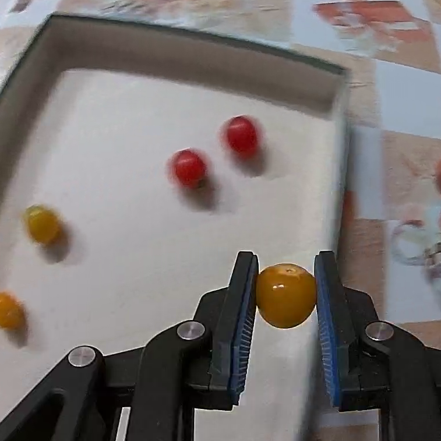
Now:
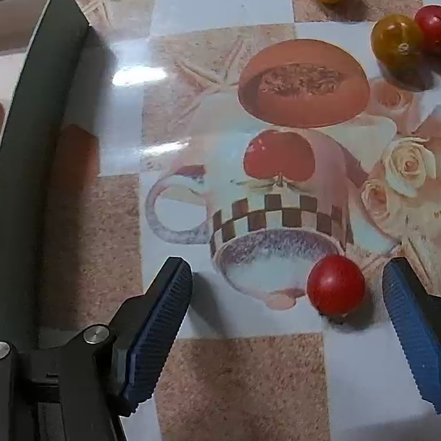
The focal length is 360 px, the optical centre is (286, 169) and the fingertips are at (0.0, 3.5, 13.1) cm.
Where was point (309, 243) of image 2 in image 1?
out of view
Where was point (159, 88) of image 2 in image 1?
[392, 167]
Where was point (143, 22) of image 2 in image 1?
[373, 115]
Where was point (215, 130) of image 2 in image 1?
[424, 201]
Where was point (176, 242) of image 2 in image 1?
[407, 264]
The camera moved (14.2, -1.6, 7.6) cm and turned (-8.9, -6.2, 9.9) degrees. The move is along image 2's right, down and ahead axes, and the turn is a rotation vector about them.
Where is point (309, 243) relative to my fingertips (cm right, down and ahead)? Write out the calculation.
Match in image 1: out of view, so can't triangulate
Depth: about 12.8 cm
Right of the camera = (x - centre x) * depth / focal length = (309 - 286) * 12.8 / 360 = 0.8 cm
Down from the camera = (y - centre y) * depth / focal length = (243 - 169) * 12.8 / 360 = 2.6 cm
From the fingertips = (right, down, depth) - fingertips = (0.8, 2.6, 12.8) - (0.0, 3.5, 13.1) = (0.8, -0.9, -0.3) cm
Would closing now pinch that exact spot? yes
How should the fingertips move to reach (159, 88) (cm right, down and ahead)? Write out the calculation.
Match in image 1: (392, 167)
Lens distortion: large, but it has little effect on this depth
Without the rotation = (392, 167) rotated by (8.9, 6.2, -9.9) degrees = (431, 87)
Parallax in x = 431 - 159 = 272 px
Pixels from centre = 431 - 286 = 145 px
Depth = (focal length * move right - pixels from centre * move ahead) / parallax = (360 * 14.2 - 145 * 7.6) / 272 = (5112 - 1102) / 272 = 4010 / 272 = 14.7 cm
Right of the camera: about -5.5 cm
Down from the camera: about -3.5 cm
From the fingertips = (right, down, depth) - fingertips = (-5.5, -3.5, 14.7) - (0.0, 3.5, 13.1) = (-5.5, -7.0, 1.6) cm
Would closing now pinch that exact spot? no
